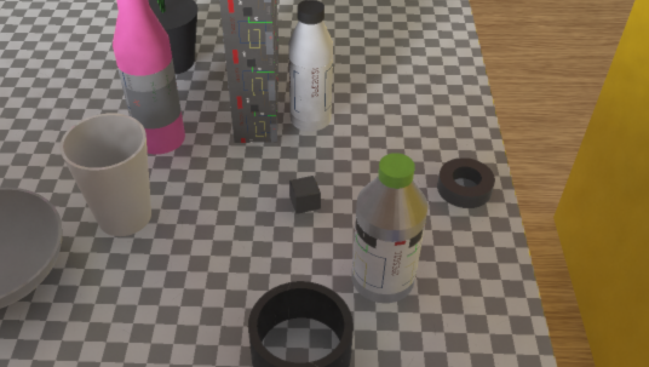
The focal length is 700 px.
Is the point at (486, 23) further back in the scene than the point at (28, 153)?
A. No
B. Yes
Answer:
B. Yes
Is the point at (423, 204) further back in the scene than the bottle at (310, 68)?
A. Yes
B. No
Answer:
B. No
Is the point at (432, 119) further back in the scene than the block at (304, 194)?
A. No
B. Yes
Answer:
B. Yes
